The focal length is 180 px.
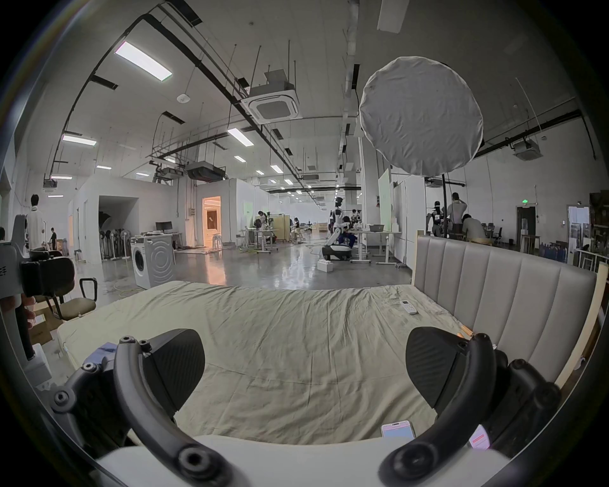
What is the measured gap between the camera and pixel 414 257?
3.591ft

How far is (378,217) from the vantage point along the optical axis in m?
5.62

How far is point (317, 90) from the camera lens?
434.7cm

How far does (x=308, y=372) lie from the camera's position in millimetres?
454

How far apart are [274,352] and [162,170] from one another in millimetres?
8424

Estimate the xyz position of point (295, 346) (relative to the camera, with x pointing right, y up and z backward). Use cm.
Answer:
(-3.3, -37.6, -58.9)

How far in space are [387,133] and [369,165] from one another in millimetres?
5298

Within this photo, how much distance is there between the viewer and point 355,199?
24.382 ft

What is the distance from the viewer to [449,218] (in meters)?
3.29

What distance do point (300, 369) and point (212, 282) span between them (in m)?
2.83

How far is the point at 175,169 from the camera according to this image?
6121 millimetres

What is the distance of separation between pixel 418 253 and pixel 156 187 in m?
8.71

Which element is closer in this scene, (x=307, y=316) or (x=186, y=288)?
(x=307, y=316)

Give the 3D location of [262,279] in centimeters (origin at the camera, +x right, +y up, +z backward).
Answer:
(-75.6, -63.7, -312.3)

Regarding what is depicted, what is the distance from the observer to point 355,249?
5088 mm

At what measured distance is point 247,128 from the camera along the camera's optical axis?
431.4cm

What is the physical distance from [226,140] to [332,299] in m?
8.19

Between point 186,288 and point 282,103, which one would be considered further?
point 282,103

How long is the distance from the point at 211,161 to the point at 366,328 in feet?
27.68

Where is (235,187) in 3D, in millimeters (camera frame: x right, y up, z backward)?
(-2934, 2388, -7037)

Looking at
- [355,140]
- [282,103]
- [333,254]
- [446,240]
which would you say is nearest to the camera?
[446,240]

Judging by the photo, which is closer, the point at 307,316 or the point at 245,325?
the point at 245,325

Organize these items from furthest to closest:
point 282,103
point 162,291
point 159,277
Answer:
point 282,103 > point 159,277 > point 162,291
